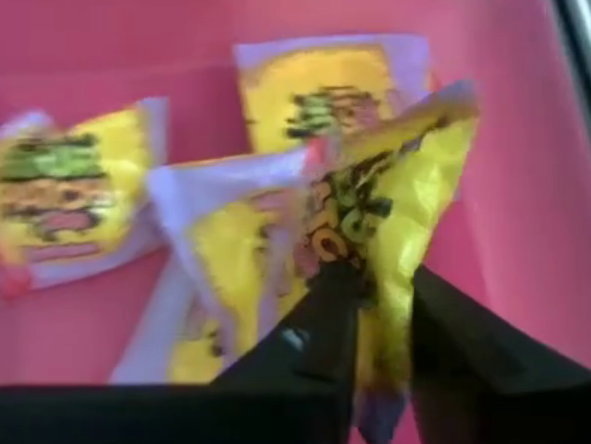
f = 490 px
For the tool tip to get to the yellow packet near (323, 84), move it 1.8 centimetres to the left, 3.1 centimetres up and 10.6 centimetres forward.
The planar move that aligns the end effector with the pink basket near (63, 26) is 12.3 centimetres to the left and 5.3 centimetres up.
The pink basket near (63, 26) lies ahead of the gripper tips, along the gripper axis, by 11.3 centimetres.
